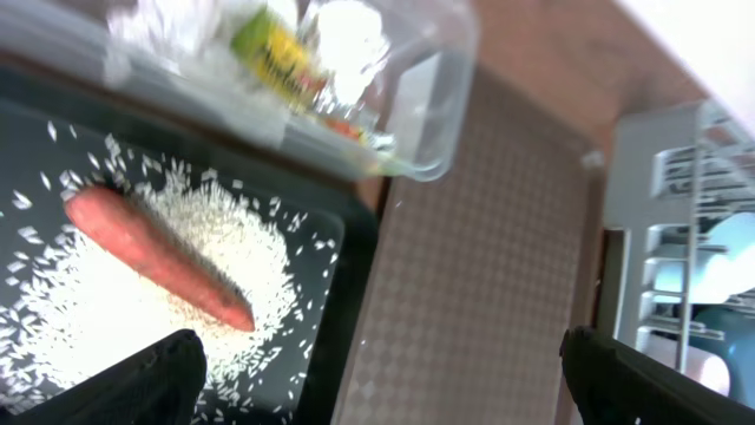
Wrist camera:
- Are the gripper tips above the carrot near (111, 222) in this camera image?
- No
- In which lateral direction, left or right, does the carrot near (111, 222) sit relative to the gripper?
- Left
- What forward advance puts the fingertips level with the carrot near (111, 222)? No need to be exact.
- 12 cm
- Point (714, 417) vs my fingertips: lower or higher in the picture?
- Lower
